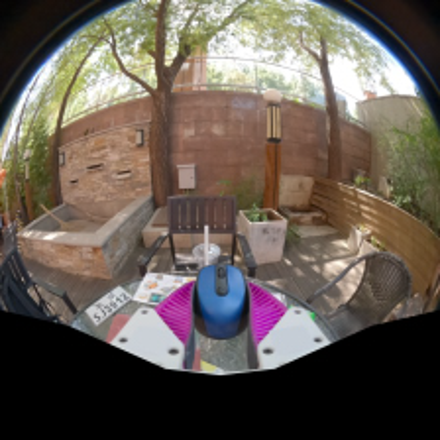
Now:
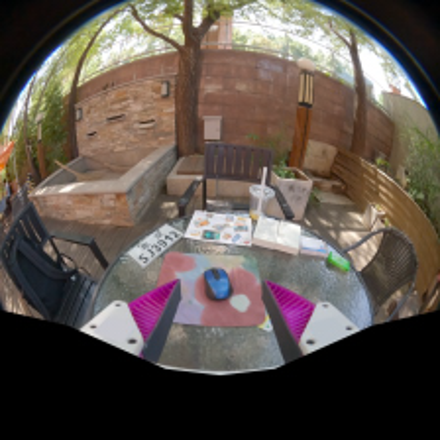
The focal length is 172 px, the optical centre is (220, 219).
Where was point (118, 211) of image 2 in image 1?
[96, 264]
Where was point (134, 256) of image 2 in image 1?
[90, 314]
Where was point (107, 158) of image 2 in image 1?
[88, 207]
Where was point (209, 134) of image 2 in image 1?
[184, 183]
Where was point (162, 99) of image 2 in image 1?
[137, 148]
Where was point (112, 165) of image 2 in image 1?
[94, 216]
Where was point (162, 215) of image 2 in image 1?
[138, 268]
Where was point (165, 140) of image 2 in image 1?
[142, 191]
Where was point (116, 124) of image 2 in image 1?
[96, 173]
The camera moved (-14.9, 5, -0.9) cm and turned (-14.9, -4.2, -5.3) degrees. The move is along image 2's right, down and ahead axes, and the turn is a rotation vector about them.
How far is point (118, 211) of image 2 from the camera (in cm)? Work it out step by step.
In image 1: (96, 264)
Lens distortion: too large to triangulate
Estimated depth ≈ 151.8 cm
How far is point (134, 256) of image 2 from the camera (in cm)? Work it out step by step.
In image 1: (90, 314)
Lens distortion: too large to triangulate
Estimated depth ≈ 44.4 cm
